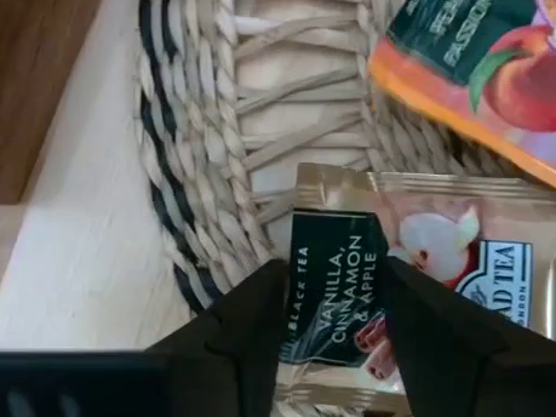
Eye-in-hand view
From the camera's viewpoint, is point [554, 89] closer in than point [97, 255]? Reply YES or NO.
=> YES
What's the depth to point [465, 209]? Give it in metres. Just the number.
=> 0.089
Between the orange sachet at [516, 72] and the pale beige sachet at [442, 250], how far is it? Give it in metres. Just the number.
=> 0.045
Now find how far point [97, 255] is from point [89, 123]. Give it in metres. Just the number.
=> 0.036
Report the depth value at the pale beige sachet at [442, 250]. Give it in metres. Just the number.
=> 0.089
does the orange sachet at [516, 72] exceed 0.05 metres in distance from the camera
Reply YES or NO.
=> YES
Taking depth into account, what's the distance between point [465, 209] and point [362, 266]? Give it in metres. Just the number.
=> 0.028
